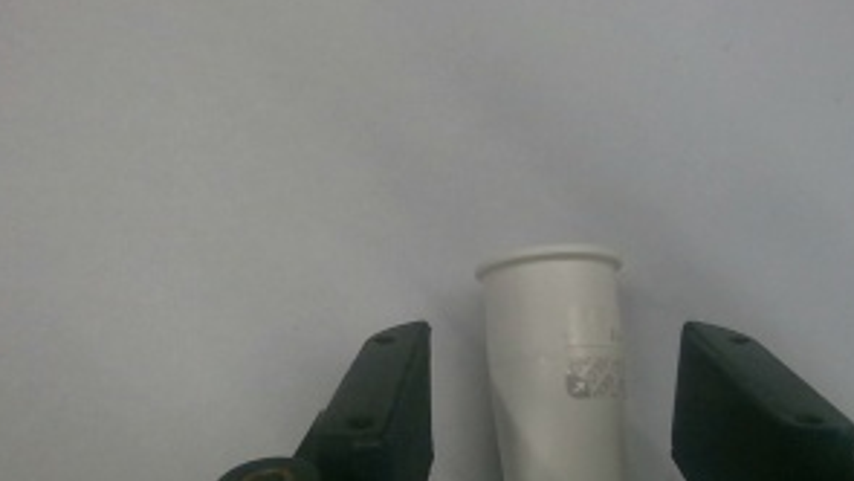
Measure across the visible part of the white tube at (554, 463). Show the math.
Actual span ≈ 1.9 cm
Endpoints: (504, 467), (620, 460)
Apparent span = √((620 - 504)² + (467 - 460)²) = 116 px
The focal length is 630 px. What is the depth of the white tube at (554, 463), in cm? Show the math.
Depth = focal length · actual span / apparent span = 630 · 1.9 / 116 = 10.3 cm
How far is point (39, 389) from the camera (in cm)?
11.8
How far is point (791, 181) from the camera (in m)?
0.14
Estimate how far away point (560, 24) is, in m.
0.14
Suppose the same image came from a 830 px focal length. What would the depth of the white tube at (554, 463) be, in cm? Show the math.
Depth = focal length · actual span / apparent span = 830 · 1.9 / 116 = 13.6 cm
